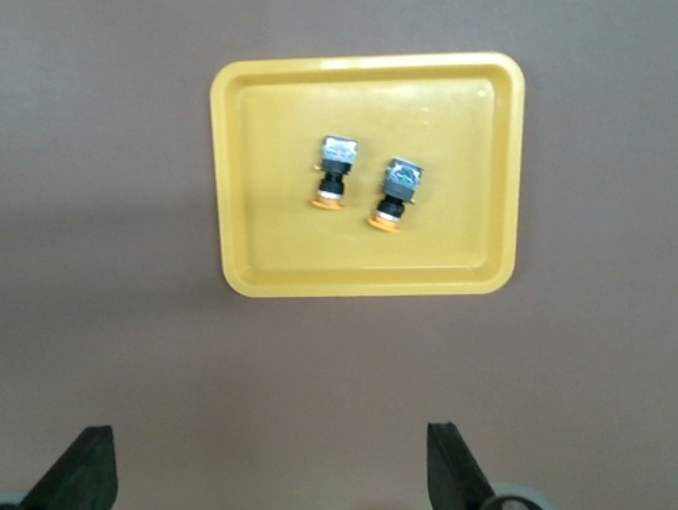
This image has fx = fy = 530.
Locate the yellow tray with one point. -> (367, 274)
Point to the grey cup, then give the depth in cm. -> I can't tell, because I don't see any grey cup.
